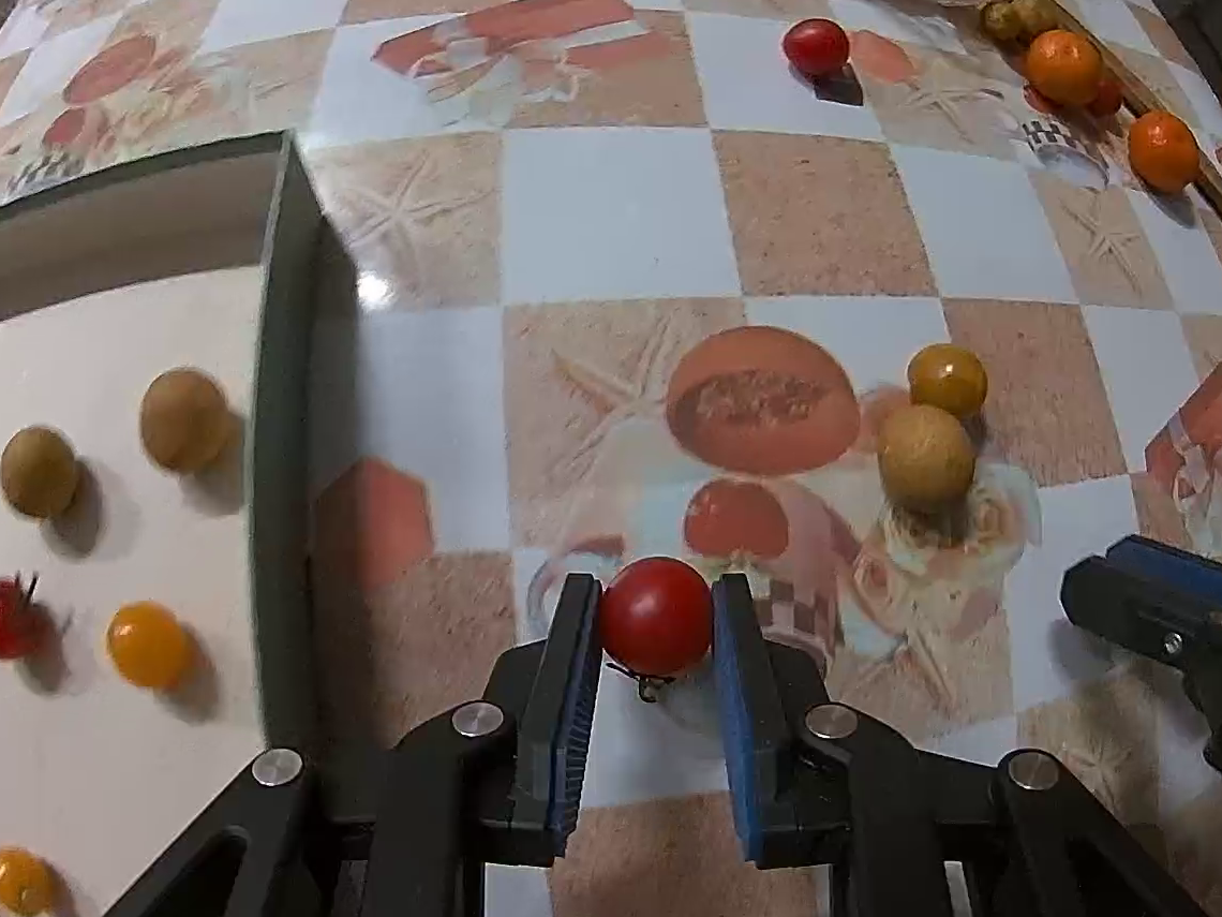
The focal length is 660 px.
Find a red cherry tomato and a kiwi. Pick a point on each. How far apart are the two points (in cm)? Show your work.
Red cherry tomato: pixel (653, 612), depth ≈ 11.2 cm
Kiwi: pixel (182, 414), depth ≈ 12.6 cm
Difference across the image ≈ 11.6 cm
Depth difference = 12.6 − 11.2 = 1.4 cm
Distance = √(difference across the image² + depth difference²) = √(11.6² + 1.4²) = 11.7 cm
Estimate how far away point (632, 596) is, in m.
0.114
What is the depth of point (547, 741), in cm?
7.5
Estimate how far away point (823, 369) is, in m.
0.178
